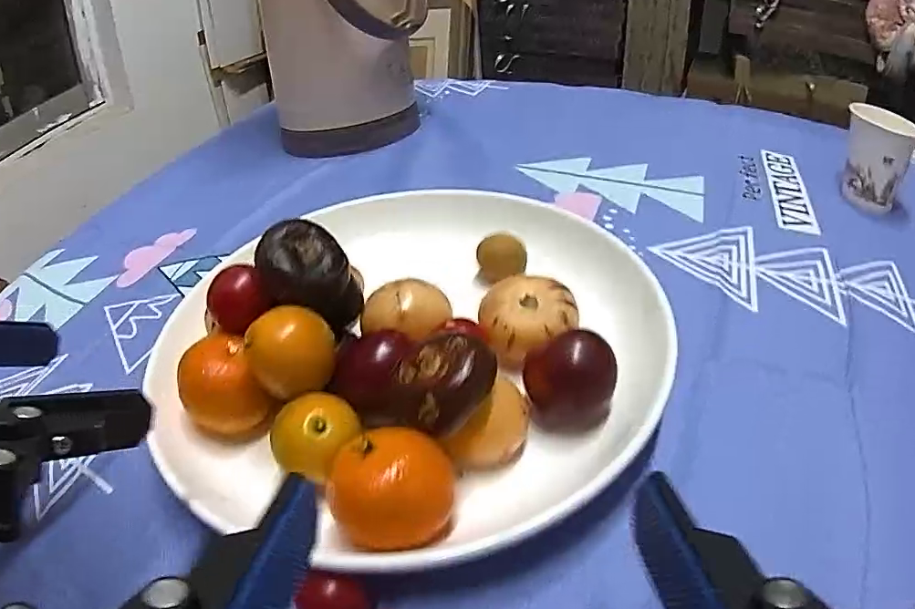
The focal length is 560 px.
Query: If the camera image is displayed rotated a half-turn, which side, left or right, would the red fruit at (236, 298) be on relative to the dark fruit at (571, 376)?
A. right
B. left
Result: A
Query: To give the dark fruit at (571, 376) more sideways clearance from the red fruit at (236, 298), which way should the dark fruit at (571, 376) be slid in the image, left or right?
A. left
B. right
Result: B
